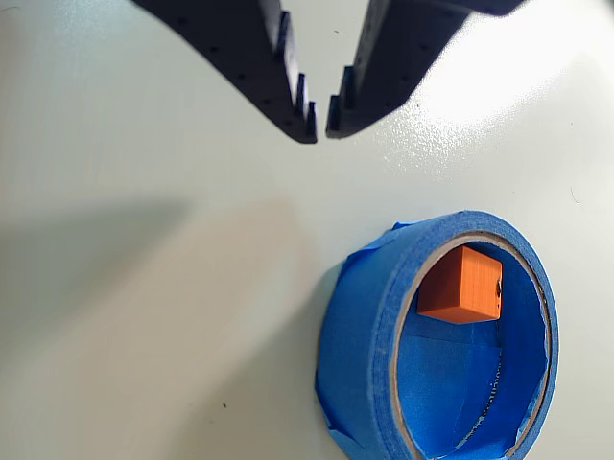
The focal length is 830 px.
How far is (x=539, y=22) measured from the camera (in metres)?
0.21

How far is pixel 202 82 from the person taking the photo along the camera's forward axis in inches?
5.87

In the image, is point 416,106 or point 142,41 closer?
point 142,41

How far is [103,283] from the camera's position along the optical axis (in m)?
0.14

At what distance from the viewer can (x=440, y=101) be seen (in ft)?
0.62

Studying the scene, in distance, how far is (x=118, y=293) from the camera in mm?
136

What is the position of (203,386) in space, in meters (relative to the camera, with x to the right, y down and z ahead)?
(-0.019, 0.030, 0.145)

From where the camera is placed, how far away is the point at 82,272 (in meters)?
0.13

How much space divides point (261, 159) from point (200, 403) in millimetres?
47

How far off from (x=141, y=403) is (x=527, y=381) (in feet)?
0.31

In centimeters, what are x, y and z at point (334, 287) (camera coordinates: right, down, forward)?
(0.5, 1.4, 16.6)

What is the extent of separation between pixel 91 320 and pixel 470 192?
0.10m

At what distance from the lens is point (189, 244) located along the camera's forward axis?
0.476ft

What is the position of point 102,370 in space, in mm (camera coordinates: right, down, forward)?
(-34, 25, 134)

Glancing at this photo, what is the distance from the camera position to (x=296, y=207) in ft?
0.53

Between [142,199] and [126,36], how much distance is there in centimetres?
2.8

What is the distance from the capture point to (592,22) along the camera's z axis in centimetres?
23.1

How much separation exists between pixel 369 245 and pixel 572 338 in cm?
7.9

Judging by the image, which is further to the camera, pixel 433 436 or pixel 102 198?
pixel 433 436

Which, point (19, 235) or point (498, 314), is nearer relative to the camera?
point (19, 235)
